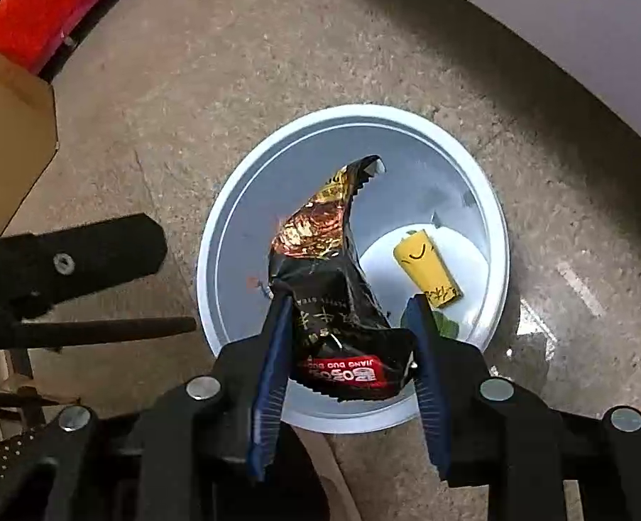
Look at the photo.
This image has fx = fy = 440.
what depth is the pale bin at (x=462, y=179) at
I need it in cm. 29.8 cm
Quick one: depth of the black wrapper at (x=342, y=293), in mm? 120 mm
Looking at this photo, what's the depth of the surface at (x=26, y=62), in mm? 1075 mm
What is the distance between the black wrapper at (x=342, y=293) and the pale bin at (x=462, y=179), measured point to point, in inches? 8.4 in
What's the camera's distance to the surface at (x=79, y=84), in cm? 108.1 cm
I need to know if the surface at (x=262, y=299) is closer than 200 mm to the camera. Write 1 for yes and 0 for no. 0
